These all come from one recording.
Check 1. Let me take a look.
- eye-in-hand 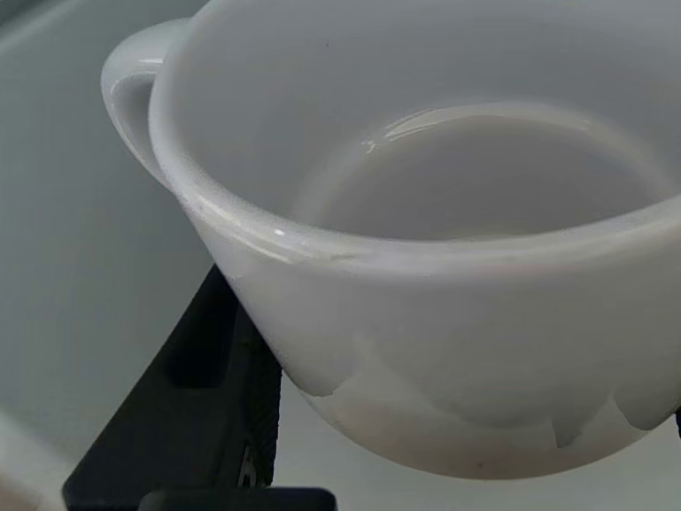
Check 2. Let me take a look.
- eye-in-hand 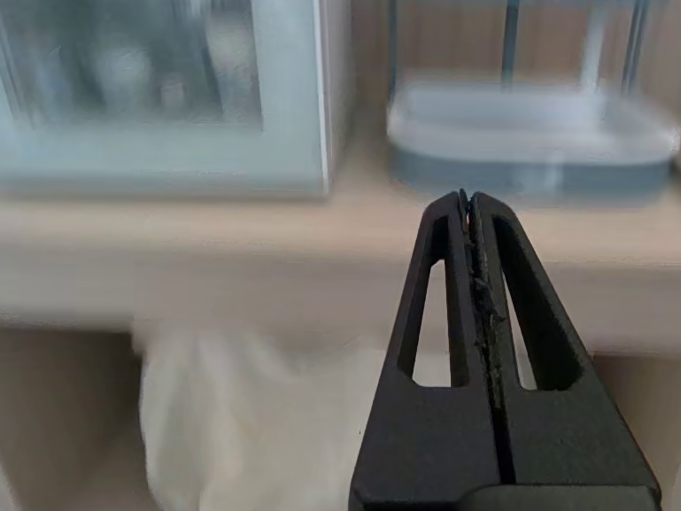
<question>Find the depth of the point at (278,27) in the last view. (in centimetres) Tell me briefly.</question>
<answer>About 55.3 centimeters from the camera.</answer>
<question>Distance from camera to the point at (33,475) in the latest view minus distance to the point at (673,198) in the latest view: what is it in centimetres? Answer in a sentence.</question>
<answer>My estimate is 25.7 centimeters.</answer>
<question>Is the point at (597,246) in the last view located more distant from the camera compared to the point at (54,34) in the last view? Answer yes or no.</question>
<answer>no</answer>
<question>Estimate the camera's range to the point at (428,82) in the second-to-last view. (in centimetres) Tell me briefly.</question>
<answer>Estimated at 11.4 centimeters.</answer>
